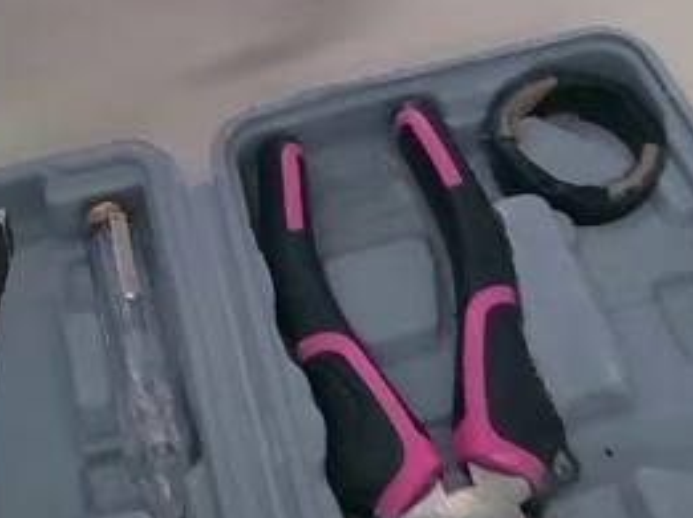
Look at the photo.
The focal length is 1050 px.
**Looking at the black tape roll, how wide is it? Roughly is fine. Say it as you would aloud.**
Four centimetres

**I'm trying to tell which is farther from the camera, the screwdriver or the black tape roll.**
The black tape roll

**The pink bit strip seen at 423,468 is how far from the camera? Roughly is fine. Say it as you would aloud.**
Twenty-one centimetres

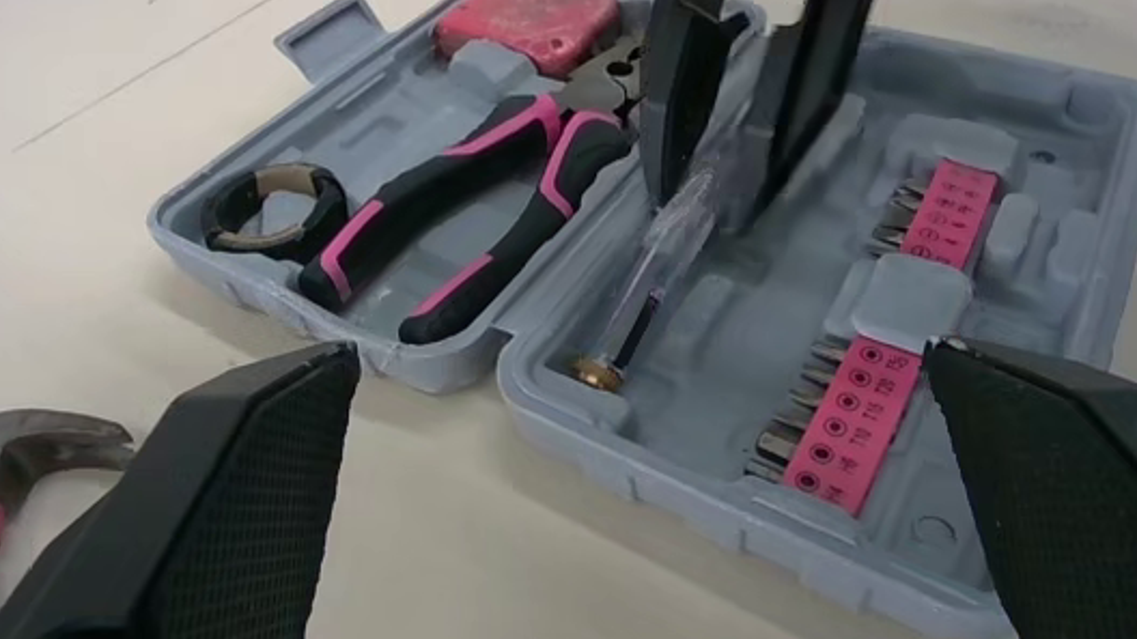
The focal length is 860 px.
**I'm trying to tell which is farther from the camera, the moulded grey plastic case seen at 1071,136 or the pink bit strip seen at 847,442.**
The moulded grey plastic case

